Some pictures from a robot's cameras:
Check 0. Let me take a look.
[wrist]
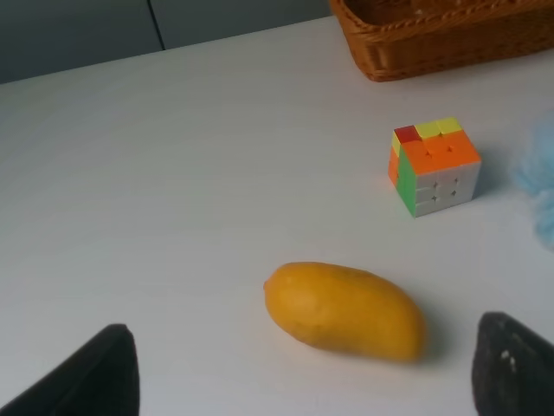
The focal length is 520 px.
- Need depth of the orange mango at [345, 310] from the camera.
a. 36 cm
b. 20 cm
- a
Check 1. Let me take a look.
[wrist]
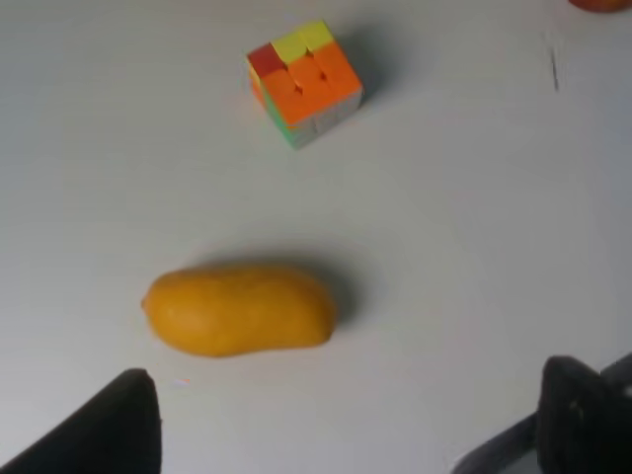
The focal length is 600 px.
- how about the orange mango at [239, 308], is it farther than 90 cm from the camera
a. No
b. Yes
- a
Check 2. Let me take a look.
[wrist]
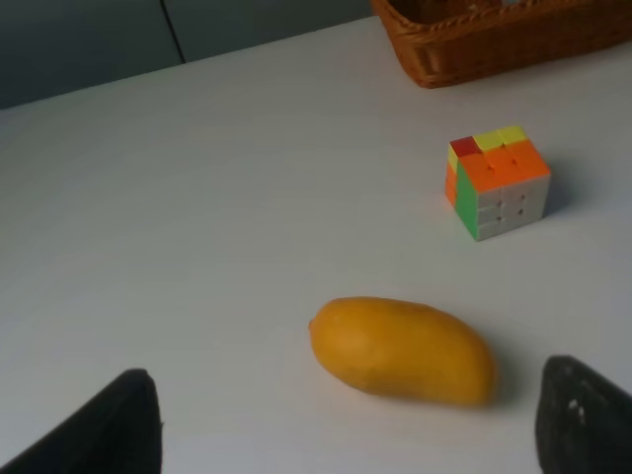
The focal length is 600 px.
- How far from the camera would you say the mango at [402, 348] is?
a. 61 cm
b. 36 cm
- b
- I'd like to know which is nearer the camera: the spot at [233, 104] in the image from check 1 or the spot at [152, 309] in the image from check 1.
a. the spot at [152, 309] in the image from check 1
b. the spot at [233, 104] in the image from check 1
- a
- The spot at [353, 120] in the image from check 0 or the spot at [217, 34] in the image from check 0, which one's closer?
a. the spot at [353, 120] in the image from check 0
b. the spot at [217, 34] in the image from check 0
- a
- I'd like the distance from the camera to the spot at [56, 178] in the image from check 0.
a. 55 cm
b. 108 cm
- a
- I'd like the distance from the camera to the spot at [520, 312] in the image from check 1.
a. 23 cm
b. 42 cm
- b
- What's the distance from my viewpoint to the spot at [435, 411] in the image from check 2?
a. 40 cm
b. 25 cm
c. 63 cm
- a
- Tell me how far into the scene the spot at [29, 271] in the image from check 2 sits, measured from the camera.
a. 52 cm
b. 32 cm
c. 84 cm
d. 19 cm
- a
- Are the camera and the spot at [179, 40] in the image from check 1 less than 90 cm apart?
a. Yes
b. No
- a
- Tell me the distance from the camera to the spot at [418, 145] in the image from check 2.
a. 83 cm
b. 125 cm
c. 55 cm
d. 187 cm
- c
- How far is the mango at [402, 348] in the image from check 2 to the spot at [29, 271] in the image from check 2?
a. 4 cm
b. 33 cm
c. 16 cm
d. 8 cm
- b
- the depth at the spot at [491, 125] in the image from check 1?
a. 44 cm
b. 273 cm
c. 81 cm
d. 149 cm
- a
